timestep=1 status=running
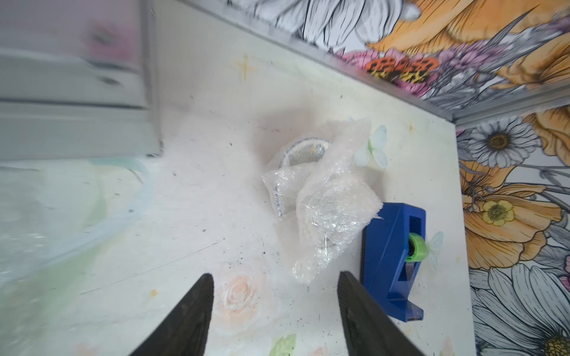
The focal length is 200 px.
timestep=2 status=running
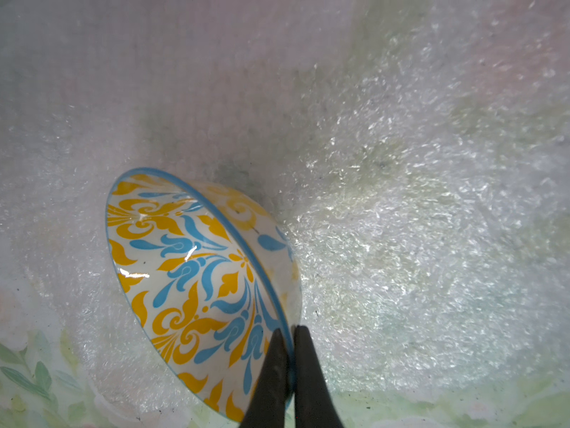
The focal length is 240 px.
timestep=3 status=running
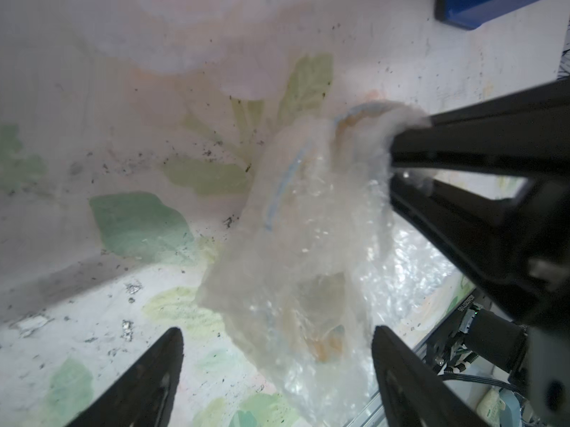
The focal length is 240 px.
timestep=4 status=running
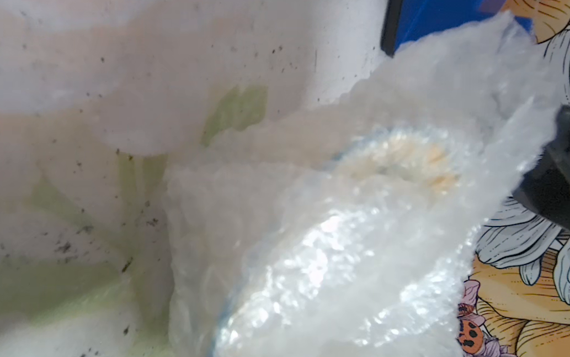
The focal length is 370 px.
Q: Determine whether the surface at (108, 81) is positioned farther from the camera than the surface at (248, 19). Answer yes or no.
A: No.
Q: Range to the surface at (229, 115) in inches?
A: 5.1 inches.
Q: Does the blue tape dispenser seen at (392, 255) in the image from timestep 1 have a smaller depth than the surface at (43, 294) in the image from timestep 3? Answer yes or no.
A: No.
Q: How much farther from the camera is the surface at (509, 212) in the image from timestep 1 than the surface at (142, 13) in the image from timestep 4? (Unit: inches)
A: 15.2 inches.
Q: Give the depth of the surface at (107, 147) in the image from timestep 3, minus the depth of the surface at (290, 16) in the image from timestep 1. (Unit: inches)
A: -8.0 inches.
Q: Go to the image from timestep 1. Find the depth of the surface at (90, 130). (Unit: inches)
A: 5.1 inches.
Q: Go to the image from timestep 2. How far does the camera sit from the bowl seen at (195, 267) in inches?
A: 6.1 inches.
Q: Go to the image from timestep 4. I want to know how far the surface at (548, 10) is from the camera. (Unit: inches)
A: 22.7 inches.
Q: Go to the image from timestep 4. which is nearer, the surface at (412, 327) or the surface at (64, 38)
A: The surface at (64, 38).
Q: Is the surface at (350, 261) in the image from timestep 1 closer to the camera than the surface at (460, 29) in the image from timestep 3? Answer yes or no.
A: No.
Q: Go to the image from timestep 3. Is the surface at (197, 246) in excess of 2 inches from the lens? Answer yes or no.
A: Yes.
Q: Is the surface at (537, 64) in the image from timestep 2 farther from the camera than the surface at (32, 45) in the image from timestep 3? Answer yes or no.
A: Yes.
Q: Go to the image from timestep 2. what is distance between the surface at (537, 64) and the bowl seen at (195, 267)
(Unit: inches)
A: 7.8 inches.
